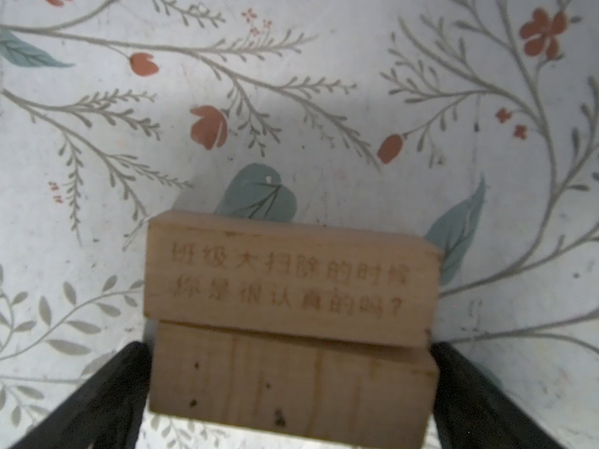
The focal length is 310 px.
[request] how far the plain bar seen at (290, 384) from gripper fingers
I need it in inches.
[reply] 0.5 inches
[request] what correction lines the end effector up with the engraved bar seen at (290, 282)? horizontal and vertical
I need it in inches.
[reply] right by 0.0 inches; up by 1.2 inches
